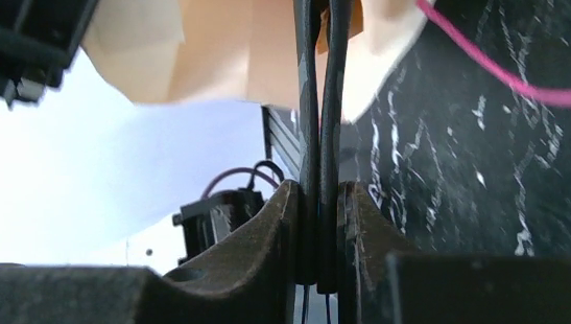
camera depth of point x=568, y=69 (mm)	157
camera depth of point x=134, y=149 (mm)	737
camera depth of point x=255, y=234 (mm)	97
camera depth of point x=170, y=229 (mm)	459
